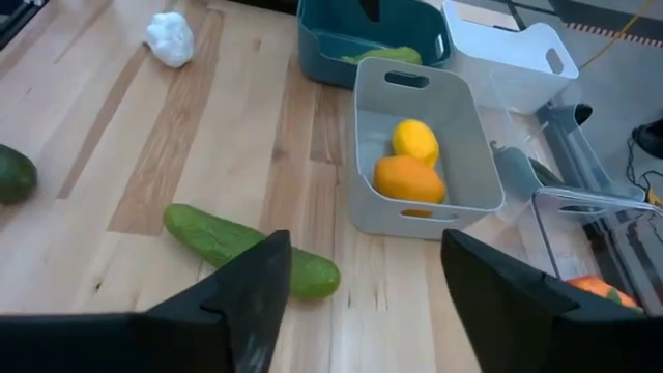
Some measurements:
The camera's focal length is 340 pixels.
Between the cucumber seen at (218, 237) and the lemon seen at (415, 144), my fingertips are closest to the cucumber.
